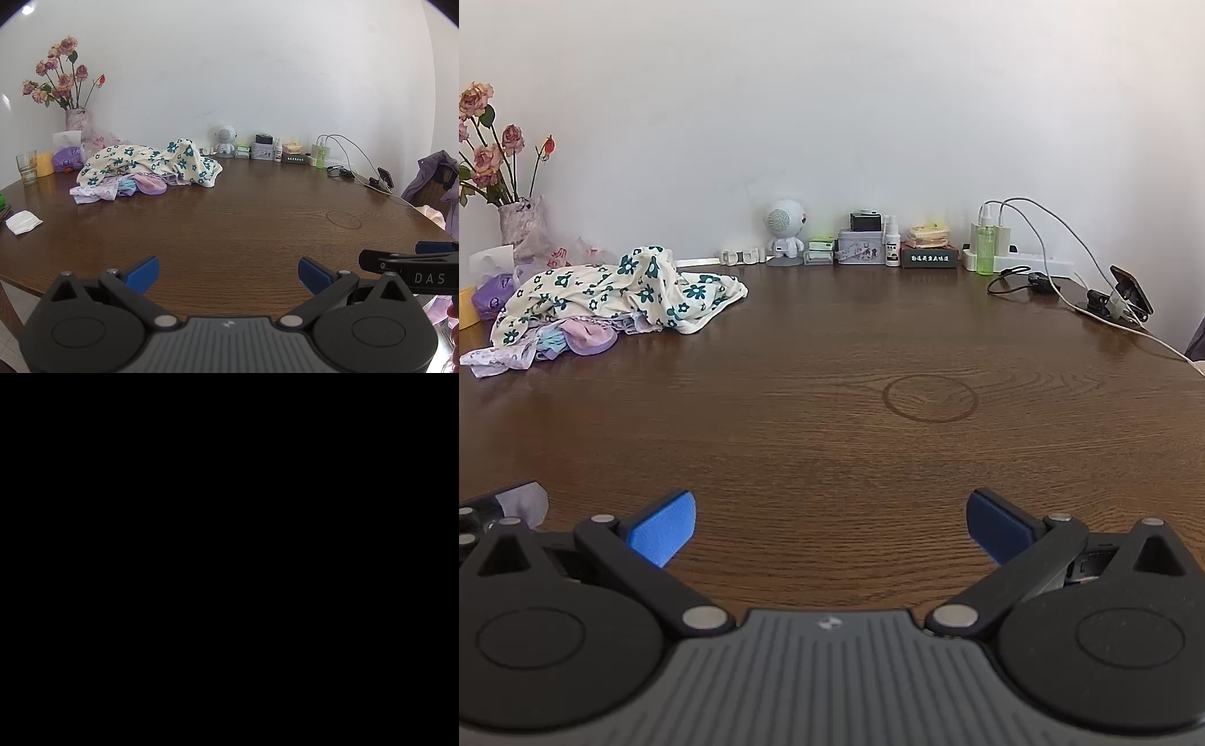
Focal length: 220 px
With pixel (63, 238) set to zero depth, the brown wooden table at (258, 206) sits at 15.2 centimeters.
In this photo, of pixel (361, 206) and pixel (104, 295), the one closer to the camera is pixel (104, 295).
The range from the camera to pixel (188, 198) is 43.1 centimeters.
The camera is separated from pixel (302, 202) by 44.1 centimeters.
